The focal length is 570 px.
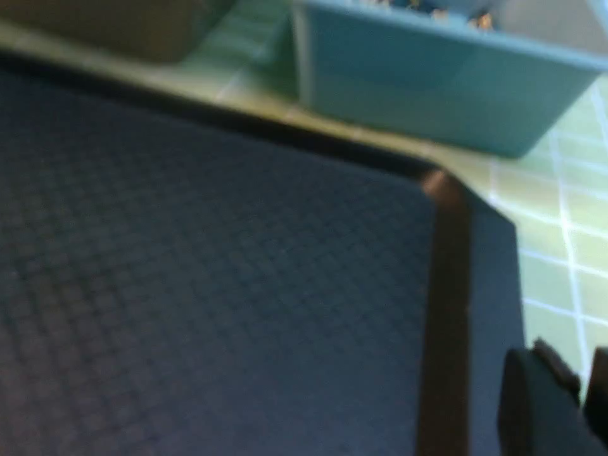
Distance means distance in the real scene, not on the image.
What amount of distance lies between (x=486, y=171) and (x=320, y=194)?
0.118 metres

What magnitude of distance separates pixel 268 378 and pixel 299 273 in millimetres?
56

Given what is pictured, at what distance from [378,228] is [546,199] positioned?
0.402ft

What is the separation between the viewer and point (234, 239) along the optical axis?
0.882 feet

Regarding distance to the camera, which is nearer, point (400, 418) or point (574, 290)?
point (400, 418)

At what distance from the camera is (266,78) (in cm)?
38.9

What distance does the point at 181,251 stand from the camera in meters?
0.259

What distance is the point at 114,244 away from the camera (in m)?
0.258

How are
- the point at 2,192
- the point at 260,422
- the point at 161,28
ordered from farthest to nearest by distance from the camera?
1. the point at 161,28
2. the point at 2,192
3. the point at 260,422

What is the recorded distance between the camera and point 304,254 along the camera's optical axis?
26.7 centimetres

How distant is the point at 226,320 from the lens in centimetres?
23.4

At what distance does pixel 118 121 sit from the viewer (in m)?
0.326

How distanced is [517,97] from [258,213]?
168 millimetres

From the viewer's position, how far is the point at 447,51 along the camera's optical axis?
1.007 feet

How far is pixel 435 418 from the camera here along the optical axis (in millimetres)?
208

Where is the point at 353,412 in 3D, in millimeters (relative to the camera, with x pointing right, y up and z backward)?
(18, -68, -211)

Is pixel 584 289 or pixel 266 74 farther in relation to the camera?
pixel 266 74

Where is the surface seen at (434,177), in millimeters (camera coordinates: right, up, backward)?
(74, 28, -319)

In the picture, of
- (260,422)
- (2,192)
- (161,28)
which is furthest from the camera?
(161,28)

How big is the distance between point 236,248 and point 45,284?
78 mm

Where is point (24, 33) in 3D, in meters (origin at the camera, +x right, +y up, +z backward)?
(-0.182, 0.127, -0.391)

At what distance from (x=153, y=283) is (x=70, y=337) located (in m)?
0.038

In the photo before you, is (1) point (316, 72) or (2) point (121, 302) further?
(1) point (316, 72)
